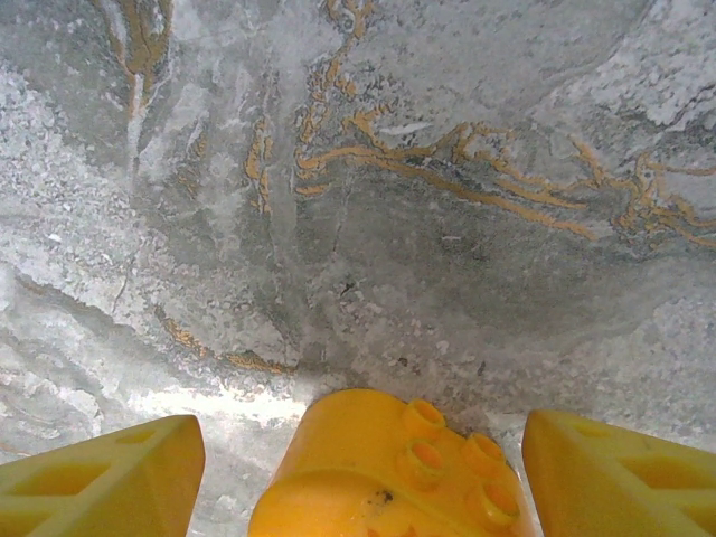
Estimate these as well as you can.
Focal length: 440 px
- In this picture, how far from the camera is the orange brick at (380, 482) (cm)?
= 7.9
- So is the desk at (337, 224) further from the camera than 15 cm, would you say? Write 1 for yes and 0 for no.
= 0
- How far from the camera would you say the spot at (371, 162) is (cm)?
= 9.8
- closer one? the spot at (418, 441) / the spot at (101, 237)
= spot at (418, 441)
